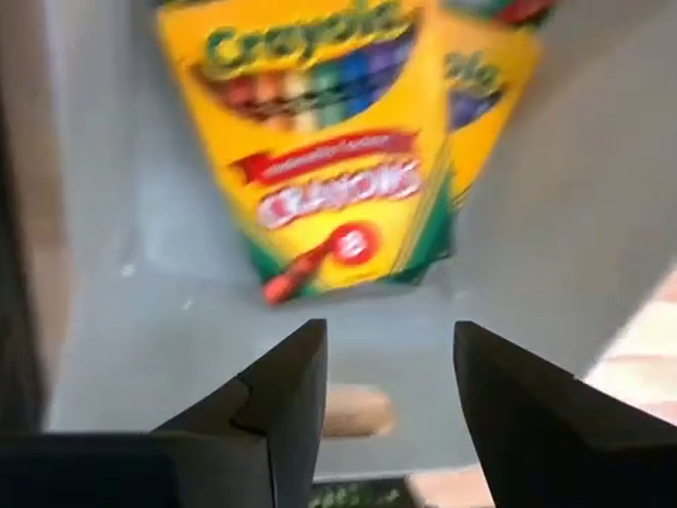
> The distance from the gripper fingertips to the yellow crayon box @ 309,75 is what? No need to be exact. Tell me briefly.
Straight-line range from the fingertips to the yellow crayon box @ 309,75: 7 centimeters.
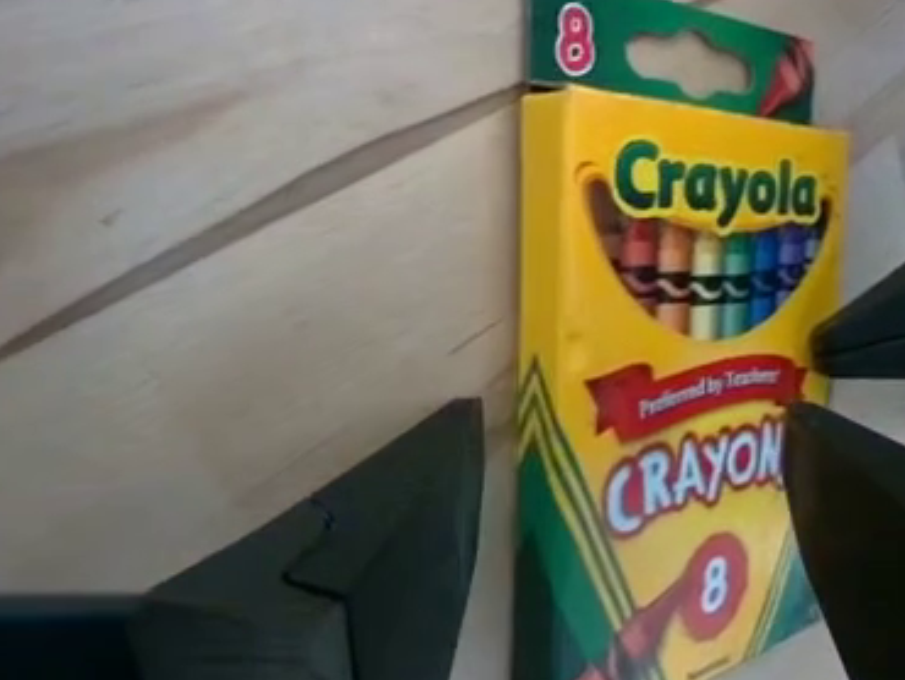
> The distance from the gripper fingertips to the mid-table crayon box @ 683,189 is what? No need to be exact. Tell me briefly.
Straight-line range from the fingertips to the mid-table crayon box @ 683,189: 4 centimeters.
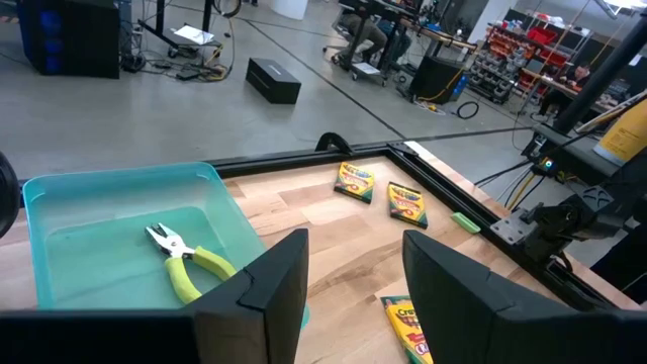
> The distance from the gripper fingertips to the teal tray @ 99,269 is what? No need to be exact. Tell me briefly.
Straight-line range from the fingertips to the teal tray @ 99,269: 34 centimeters.
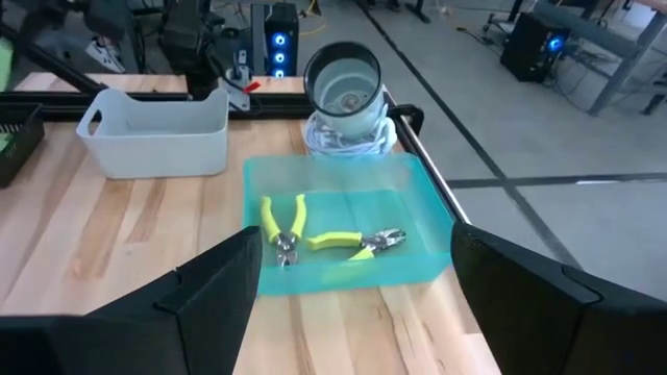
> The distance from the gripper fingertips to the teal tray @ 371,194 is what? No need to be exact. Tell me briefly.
Straight-line range from the fingertips to the teal tray @ 371,194: 43 centimeters.
